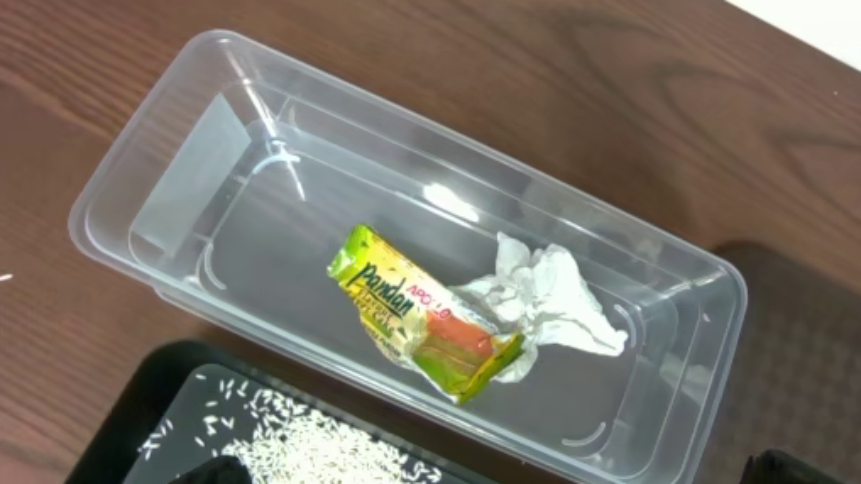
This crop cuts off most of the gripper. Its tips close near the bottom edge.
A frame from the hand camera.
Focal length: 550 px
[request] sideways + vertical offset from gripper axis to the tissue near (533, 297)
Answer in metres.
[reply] Right: 0.024 metres, then down: 0.082 metres.
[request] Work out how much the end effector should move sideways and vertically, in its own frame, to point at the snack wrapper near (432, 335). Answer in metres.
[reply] Left: 0.038 metres, then down: 0.102 metres.
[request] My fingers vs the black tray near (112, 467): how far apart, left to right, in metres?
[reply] Left: 0.216 metres.
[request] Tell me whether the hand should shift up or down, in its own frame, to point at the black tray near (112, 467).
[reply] Down.
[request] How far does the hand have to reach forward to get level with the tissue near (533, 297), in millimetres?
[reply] Approximately 232 millimetres.
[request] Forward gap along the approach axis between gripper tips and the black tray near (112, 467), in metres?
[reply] Approximately 0.160 metres.
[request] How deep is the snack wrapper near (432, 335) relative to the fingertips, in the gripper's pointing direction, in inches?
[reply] Approximately 8.6 inches.
